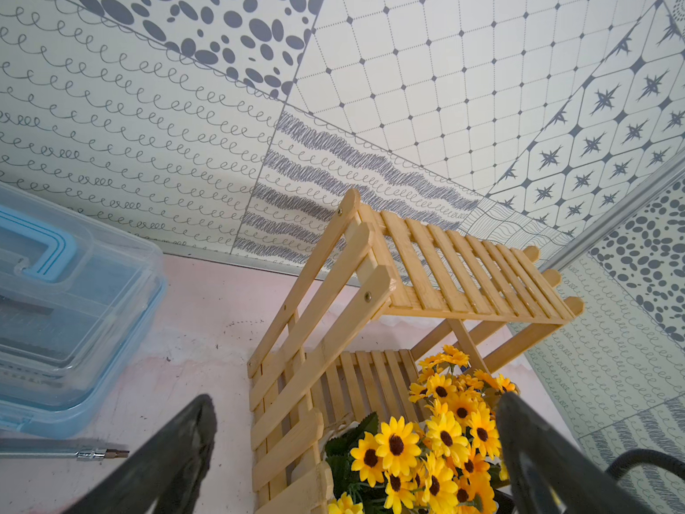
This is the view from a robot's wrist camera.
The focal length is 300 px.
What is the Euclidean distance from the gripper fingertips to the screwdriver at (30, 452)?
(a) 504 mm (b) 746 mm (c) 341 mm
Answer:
(c) 341 mm
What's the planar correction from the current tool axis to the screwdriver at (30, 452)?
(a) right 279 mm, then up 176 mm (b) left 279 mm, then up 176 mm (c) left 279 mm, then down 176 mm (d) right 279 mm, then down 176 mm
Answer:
(c) left 279 mm, then down 176 mm
